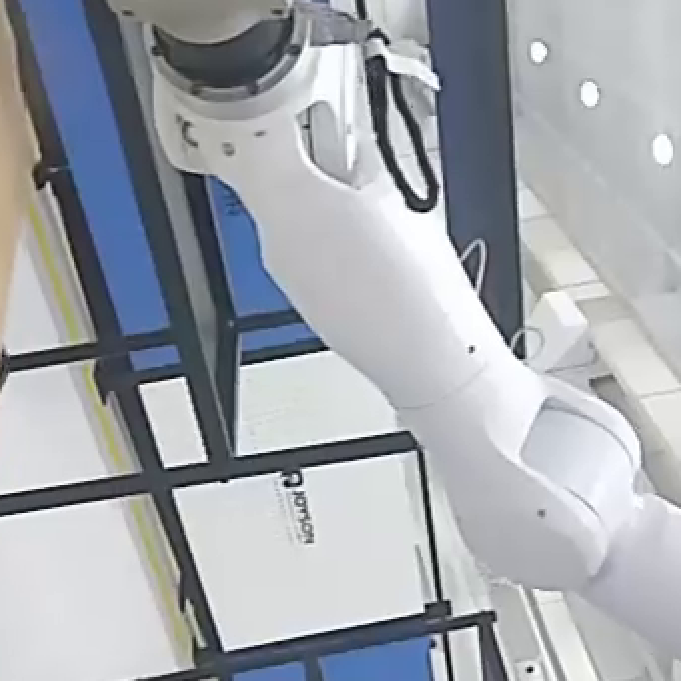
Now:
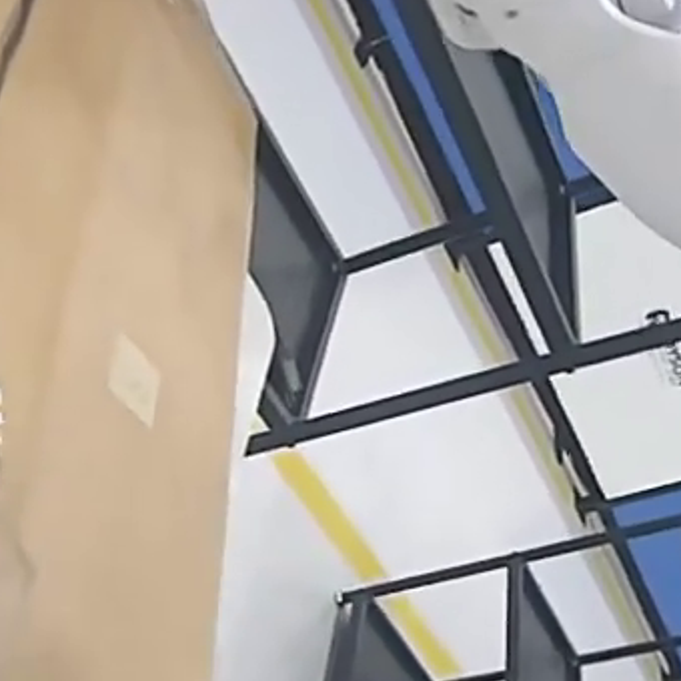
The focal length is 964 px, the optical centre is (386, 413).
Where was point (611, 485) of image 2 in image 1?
[230, 636]
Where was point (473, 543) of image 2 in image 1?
[89, 671]
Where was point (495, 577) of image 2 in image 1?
out of view
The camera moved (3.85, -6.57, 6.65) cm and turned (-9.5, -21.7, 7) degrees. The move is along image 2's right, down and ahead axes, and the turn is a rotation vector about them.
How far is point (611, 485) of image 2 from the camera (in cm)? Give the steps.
Match in image 1: (230, 636)
Lens distortion: small
Without the rotation = (230, 636) rotated by (9.5, 21.7, -7) degrees = (618, 468)
Shift in y = 468 - 485 = -17 px
Pixels from centre = 468 - 413 = 55 px
Depth = (focal length * move down - pixels from centre * move ahead) / shift = (964 * (-6.57) - 55 * 6.65) / (-17) = (-6333.48 - 365.75) / (-17) = -6699.23 / (-17) = 394.1 cm
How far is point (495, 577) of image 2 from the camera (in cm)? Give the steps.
Match in image 1: out of view, so can't triangulate
Depth ≈ 272.2 cm
